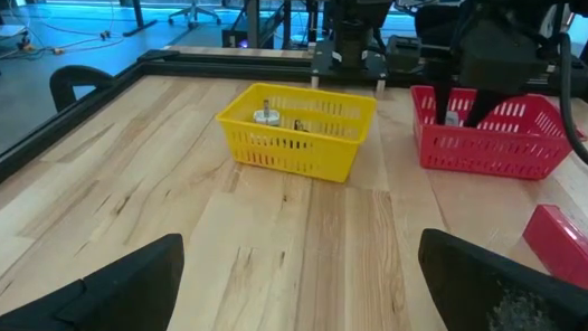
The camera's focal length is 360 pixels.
Distance of the surface at (x=496, y=66) from the lens? (Unit: millimeters)
305
How far away from the viewer does the surface at (x=381, y=64) sit? (Unit: millimeters)
632
Of the surface at (x=351, y=131) and the surface at (x=263, y=186), which lies nearer to the camera?
surface at (x=263, y=186)
Which is closest to the camera between the surface at (x=405, y=98) and the surface at (x=326, y=275)?
surface at (x=326, y=275)
What distance is the surface at (x=587, y=141) from the camera at? (Unit: millimeters)
476
What is the direct line distance between the surface at (x=326, y=275) and the surface at (x=496, y=66)? (Unit: millimeters)
217
